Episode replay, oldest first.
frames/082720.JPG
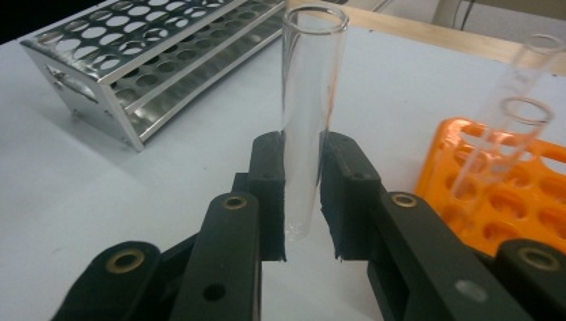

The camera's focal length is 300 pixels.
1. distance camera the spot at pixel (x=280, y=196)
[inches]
3.1 inches
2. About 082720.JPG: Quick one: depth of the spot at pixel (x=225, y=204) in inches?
2.9 inches
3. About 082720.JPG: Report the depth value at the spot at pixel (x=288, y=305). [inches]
6.7 inches
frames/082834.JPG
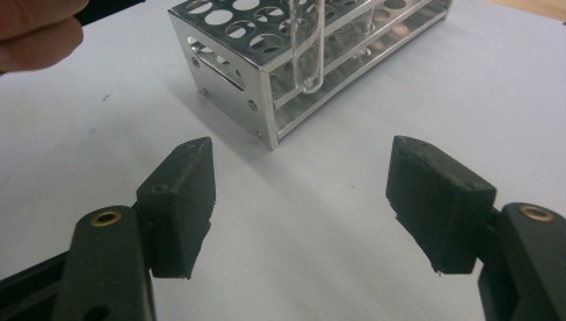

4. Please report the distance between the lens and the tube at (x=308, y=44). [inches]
7.0 inches
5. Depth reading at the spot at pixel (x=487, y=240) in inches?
2.9 inches
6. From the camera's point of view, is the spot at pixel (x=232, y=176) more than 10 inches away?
nope
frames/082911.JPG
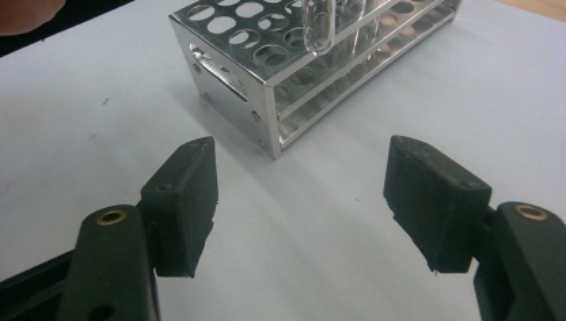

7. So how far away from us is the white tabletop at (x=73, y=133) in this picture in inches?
9.6 inches
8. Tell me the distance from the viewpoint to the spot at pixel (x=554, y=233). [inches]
2.4 inches
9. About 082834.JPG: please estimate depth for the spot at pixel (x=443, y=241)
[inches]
3.1 inches
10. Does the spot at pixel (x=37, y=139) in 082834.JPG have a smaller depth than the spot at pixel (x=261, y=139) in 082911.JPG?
nope
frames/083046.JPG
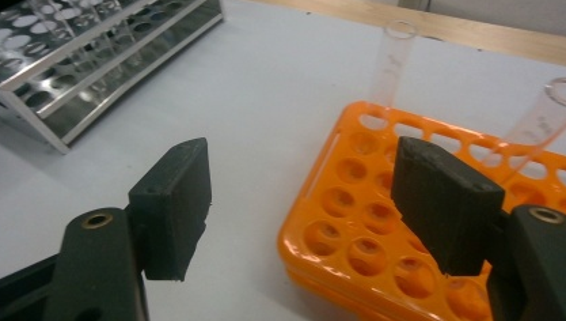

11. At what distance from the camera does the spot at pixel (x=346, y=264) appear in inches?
5.4 inches
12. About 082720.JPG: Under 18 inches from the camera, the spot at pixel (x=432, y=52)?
yep
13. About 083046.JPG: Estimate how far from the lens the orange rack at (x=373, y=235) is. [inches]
5.7 inches
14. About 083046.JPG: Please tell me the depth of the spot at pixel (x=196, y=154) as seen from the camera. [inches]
3.5 inches
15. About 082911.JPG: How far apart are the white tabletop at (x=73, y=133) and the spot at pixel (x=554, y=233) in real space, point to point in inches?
11.6 inches
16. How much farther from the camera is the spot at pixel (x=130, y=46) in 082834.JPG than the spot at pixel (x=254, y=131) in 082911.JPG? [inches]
4.2 inches
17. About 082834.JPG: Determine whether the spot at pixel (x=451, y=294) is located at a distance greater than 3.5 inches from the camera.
yep
